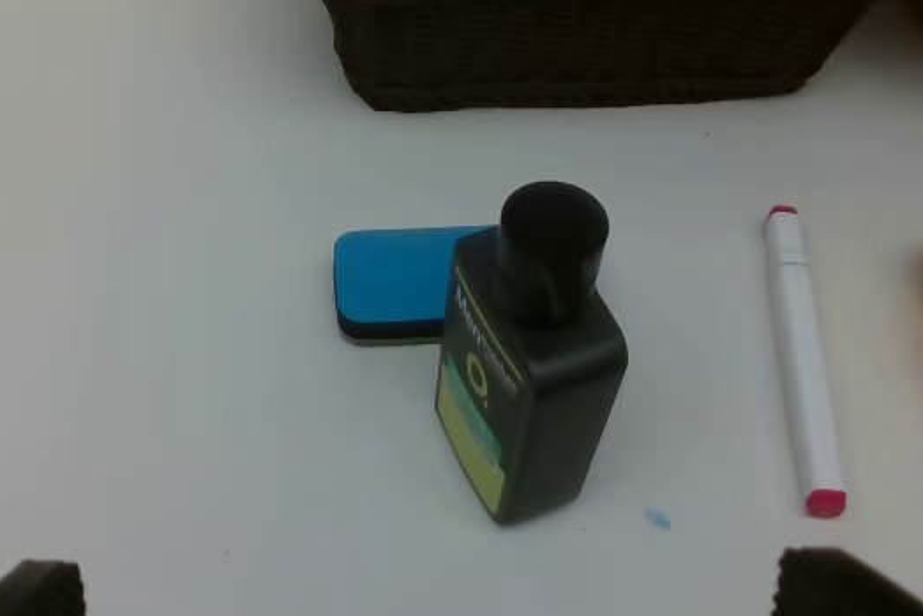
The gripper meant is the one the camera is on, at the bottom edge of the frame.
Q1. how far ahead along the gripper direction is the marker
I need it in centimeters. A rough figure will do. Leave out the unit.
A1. 29

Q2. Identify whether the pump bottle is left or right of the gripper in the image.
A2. right

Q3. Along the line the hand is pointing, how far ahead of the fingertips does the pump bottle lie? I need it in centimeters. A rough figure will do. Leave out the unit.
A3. 19

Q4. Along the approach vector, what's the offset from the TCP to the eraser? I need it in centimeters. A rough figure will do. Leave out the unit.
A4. 32

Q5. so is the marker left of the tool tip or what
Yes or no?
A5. No.

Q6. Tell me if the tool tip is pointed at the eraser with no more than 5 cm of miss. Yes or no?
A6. No.

